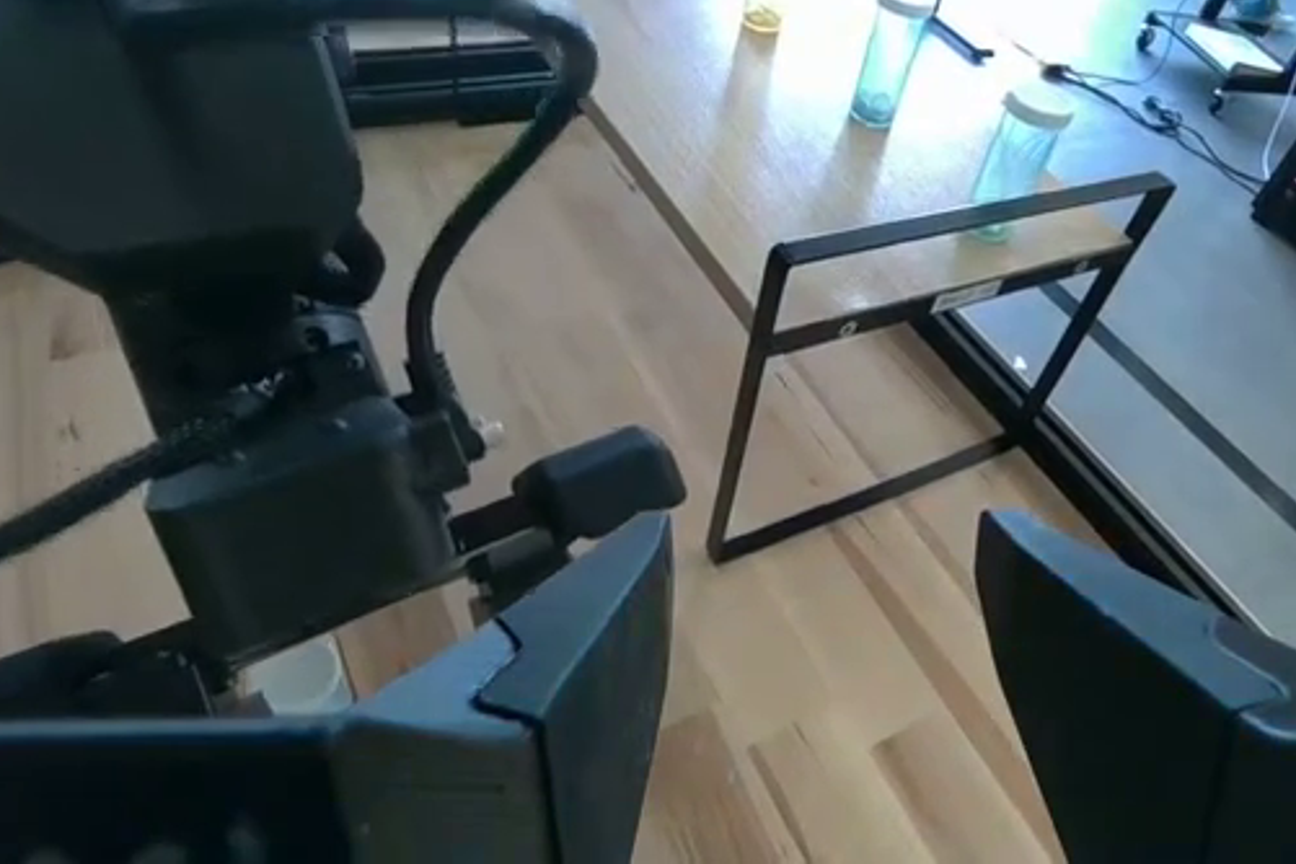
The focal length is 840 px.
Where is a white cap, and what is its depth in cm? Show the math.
Location: (1033, 102)
Edge pixels: (1007, 91), (1069, 118)
Apparent size = √((1069 - 1007)² + (118 - 91)²) = 68 px
Actual size ≈ 2.6 cm
Distance = focal length × actual size / apparent size = 840 × 2.6 / 68 = 32.1 cm
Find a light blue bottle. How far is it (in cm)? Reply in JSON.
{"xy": [906, 9], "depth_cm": 37.2}
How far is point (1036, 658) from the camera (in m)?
0.089
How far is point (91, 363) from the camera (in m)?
0.406
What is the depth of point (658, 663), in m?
0.093
